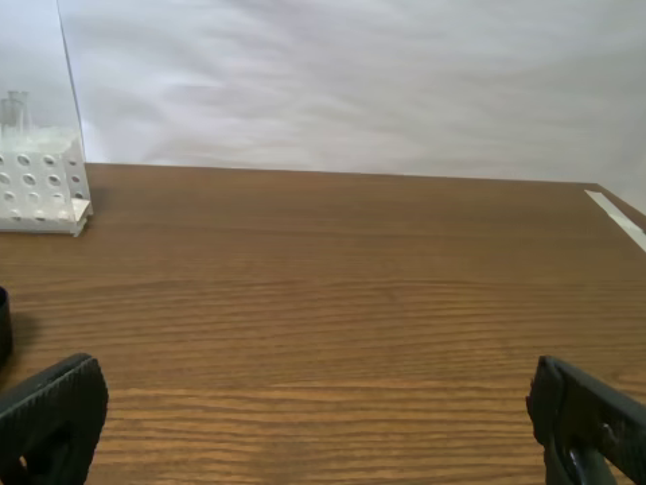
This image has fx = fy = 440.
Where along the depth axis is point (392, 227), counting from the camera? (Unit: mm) Close to 528 mm.
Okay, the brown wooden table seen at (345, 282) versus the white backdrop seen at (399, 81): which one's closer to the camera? The brown wooden table is closer.
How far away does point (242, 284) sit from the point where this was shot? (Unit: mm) Point (242, 284) sits about 404 mm away.
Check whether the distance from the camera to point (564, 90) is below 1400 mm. yes
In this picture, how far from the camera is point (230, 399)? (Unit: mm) It's about 296 mm away.
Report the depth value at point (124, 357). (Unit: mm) That's 316 mm.
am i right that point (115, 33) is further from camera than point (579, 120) no
